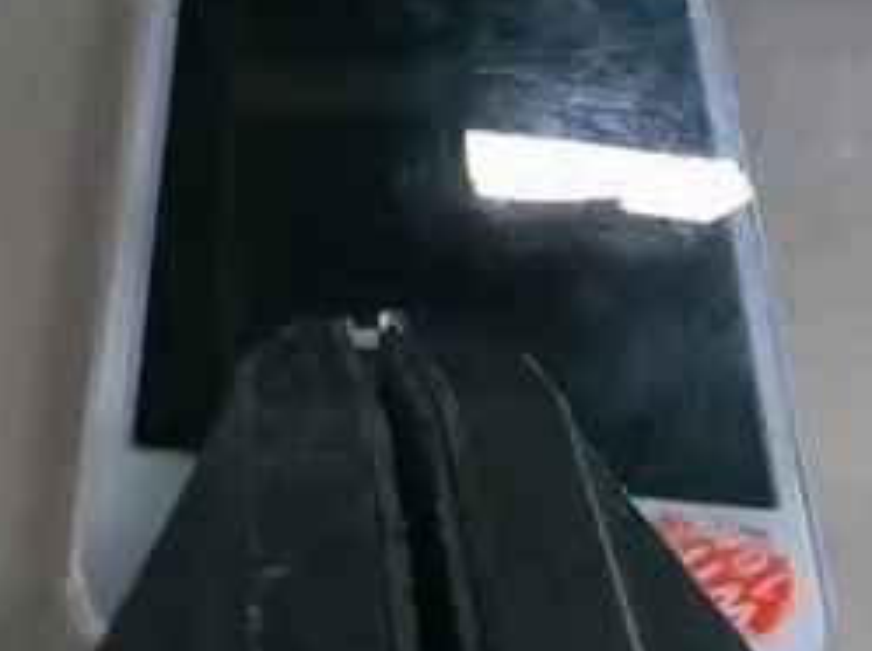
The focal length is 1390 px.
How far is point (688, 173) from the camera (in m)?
0.12
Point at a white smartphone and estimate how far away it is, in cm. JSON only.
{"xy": [432, 85], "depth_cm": 12.6}
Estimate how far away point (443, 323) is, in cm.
11.2
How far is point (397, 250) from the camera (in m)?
0.12
